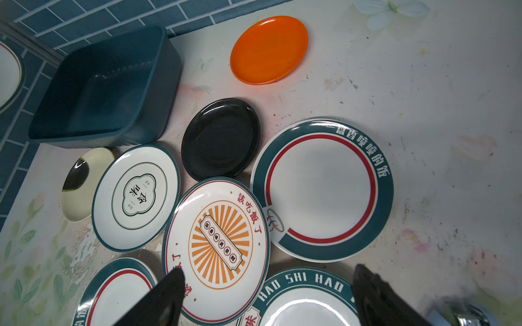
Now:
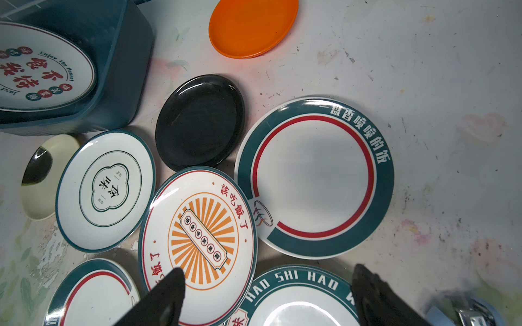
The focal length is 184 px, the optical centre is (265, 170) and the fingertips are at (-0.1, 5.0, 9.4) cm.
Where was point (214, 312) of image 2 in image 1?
[229, 310]
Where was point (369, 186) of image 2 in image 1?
[371, 198]
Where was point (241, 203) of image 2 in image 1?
[256, 210]
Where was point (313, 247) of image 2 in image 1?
[320, 251]
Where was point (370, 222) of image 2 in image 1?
[372, 230]
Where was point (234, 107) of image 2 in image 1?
[251, 126]
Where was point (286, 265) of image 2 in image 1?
[295, 267]
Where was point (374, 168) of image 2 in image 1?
[375, 182]
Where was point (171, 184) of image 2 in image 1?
[194, 193]
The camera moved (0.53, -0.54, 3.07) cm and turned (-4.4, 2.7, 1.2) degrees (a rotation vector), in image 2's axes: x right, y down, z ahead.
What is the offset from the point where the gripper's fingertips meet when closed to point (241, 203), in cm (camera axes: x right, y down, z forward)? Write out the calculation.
In image 1: (256, 210)
Lens distortion: small
Corrected for the turn = (256, 210) rotated by (4.4, -2.7, -1.2) degrees = (248, 196)
Shift in x = 248 - 241 = 7 px, too small to triangulate
Depth by eye ≈ 22.1 cm
Right of the camera ≈ -2.9 cm
Down from the camera ≈ 3.7 cm
From the fingertips = (right, down, depth) - fingertips = (-2.9, 3.7, 22.1) - (-0.1, 5.0, 9.4) = (-2.8, -1.3, 12.7) cm
If I closed now, would that point be between the fingertips? no
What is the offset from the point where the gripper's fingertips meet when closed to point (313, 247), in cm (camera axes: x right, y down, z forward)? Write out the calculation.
In image 1: (320, 251)
Lens distortion: small
Corrected for the turn = (320, 251) rotated by (4.4, -2.7, -1.2) degrees = (311, 233)
Shift in y = 233 - 247 = -14 px
Pixels from centre = 233 - 170 = 63 px
Depth = (focal length · move down - pixels from centre · move ahead) / shift = (184 · (-0.54) - 63 · 3.07) / (-14) = (-99.36 - 193.41) / (-14) = -292.77 / (-14) = 20.9 cm
Right of the camera ≈ 5.5 cm
Down from the camera ≈ 8.1 cm
From the fingertips = (right, down, depth) - fingertips = (5.5, 8.1, 20.9) - (-0.1, 5.0, 9.4) = (5.6, 3.1, 11.5) cm
If I closed now, would that point be between the fingertips? no
